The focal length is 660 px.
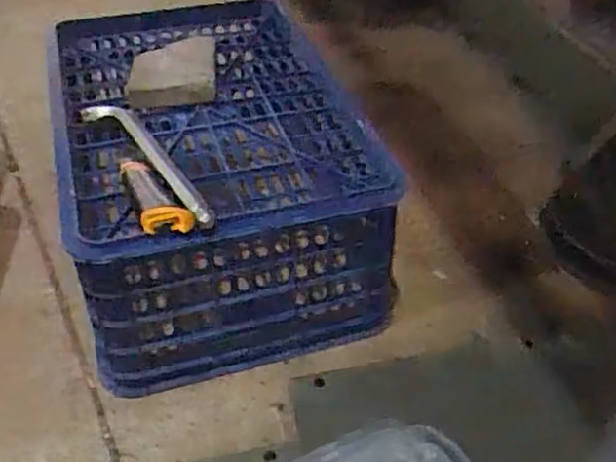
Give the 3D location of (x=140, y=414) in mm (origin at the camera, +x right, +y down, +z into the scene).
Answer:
(-170, 187, 669)

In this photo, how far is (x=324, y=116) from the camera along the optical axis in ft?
2.337

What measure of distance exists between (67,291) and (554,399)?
553 mm

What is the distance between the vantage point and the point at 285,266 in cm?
63.1

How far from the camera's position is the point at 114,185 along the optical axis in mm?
644

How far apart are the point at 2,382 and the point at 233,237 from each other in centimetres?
32.5

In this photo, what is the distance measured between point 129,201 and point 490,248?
436mm

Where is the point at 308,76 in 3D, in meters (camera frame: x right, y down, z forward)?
(0.001, -0.183, 0.780)

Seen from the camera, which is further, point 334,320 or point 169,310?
point 334,320

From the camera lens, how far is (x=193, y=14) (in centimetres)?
86.9

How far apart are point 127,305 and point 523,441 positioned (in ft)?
1.311

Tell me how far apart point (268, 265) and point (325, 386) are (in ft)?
0.478

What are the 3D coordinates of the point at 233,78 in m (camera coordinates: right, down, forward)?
(-0.090, -0.184, 0.792)

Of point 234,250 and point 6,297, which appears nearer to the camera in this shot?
point 234,250

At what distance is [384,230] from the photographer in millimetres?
636

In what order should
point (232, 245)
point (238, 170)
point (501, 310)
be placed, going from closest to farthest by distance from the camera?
point (232, 245) < point (238, 170) < point (501, 310)

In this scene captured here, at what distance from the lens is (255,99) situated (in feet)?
2.392

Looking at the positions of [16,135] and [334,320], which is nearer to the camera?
[334,320]

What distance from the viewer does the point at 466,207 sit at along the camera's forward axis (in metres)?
0.861

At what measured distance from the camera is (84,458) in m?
0.628

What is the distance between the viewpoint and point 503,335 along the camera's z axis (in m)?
0.717

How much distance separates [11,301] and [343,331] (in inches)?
15.27

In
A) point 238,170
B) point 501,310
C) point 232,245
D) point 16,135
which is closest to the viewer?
point 232,245
